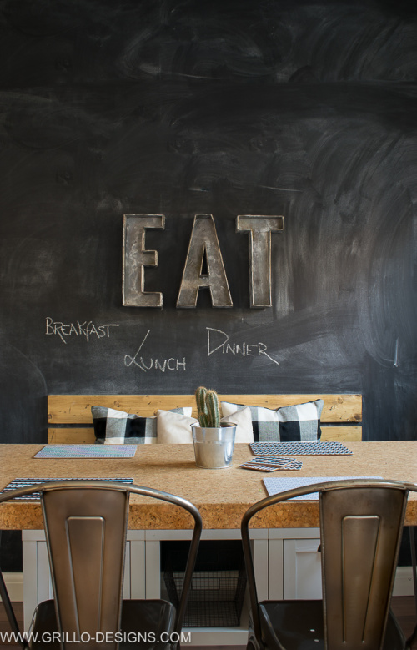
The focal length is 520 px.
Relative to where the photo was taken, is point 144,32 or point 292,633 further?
point 144,32

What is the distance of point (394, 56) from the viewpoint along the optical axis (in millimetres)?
3016

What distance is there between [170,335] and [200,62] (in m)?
1.57

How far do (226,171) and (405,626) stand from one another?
2426 millimetres

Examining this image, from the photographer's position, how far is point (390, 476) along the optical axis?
1.43 meters

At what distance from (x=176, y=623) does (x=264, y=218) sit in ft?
7.18

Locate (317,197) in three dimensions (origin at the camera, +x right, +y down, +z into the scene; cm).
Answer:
(62, -73, 299)

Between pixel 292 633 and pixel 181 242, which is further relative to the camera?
pixel 181 242

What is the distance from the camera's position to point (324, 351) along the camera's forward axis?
9.73ft

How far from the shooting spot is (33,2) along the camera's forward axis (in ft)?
9.78

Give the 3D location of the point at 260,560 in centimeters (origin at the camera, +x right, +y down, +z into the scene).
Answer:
(19, 85, 189)

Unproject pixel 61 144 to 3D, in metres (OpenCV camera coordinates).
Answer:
(-0.83, -1.02, 2.95)

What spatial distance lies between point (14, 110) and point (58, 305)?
1128 millimetres

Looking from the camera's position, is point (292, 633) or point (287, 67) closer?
point (292, 633)

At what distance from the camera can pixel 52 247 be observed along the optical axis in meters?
2.92

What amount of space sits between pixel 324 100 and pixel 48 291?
191 cm

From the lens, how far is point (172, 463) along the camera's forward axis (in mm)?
1617

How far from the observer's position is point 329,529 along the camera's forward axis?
104 centimetres

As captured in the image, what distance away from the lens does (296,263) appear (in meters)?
2.98

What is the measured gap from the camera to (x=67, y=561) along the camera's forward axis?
40.5 inches

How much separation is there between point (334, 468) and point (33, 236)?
2134 millimetres
